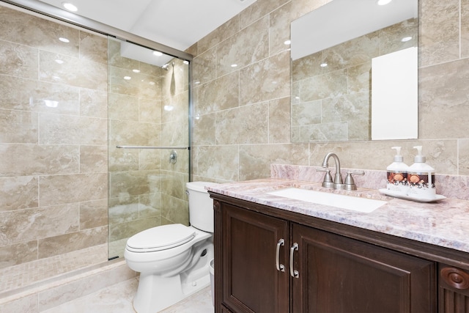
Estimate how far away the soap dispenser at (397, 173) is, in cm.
90.1
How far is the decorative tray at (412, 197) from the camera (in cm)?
84.4
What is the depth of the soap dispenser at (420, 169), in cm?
82.5
